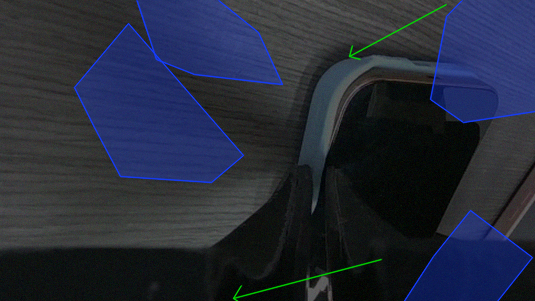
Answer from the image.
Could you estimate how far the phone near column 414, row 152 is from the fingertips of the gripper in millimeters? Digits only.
38

